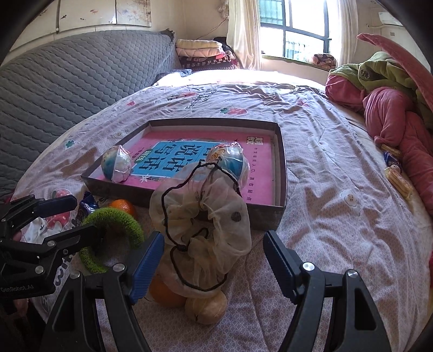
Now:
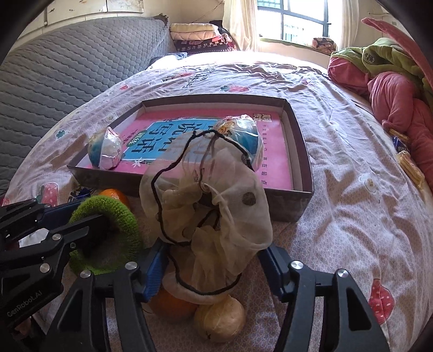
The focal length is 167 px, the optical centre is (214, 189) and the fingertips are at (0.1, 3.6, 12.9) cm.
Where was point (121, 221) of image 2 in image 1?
[128, 228]
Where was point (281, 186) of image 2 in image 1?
[263, 202]
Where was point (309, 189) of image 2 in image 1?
[283, 204]
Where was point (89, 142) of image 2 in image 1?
[101, 156]
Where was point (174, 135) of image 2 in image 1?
[177, 156]
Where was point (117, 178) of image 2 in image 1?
[126, 190]
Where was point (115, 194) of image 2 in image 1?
[123, 204]
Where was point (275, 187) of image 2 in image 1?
[257, 202]
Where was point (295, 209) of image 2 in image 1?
[272, 220]
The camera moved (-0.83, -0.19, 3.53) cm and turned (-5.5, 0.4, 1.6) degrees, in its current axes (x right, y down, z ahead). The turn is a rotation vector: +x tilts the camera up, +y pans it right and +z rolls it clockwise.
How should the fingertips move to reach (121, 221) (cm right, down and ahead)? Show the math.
In image 1: (128, 228)
Lens distortion: too large to triangulate
Depth ≈ 11.0 cm
Right of the camera ≈ -7.1 cm
Down from the camera ≈ 2.4 cm
From the fingertips = (right, down, depth) - fingertips = (-7.1, 2.4, 11.0) - (0.1, 3.6, 12.9) = (-7.2, -1.2, -1.9) cm
Is that point where the fingertips would close? no
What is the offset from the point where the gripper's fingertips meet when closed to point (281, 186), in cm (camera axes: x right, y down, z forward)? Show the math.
In image 1: (263, 202)
Lens distortion: too large to triangulate
Depth ≈ 14.8 cm
Right of the camera ≈ 6.2 cm
Down from the camera ≈ -0.3 cm
From the fingertips = (right, down, depth) - fingertips = (6.2, -0.3, 14.8) - (0.1, 3.6, 12.9) = (6.1, -3.9, 1.9) cm
Is that point where the fingertips would close? no
